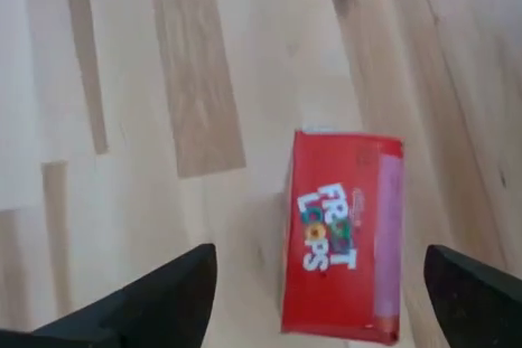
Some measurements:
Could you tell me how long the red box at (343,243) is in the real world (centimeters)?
Around 6.7cm, longest side.

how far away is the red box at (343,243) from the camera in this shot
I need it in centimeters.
The camera is 11.6cm from the red box at (343,243).

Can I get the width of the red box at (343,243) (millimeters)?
It's about 38mm across.

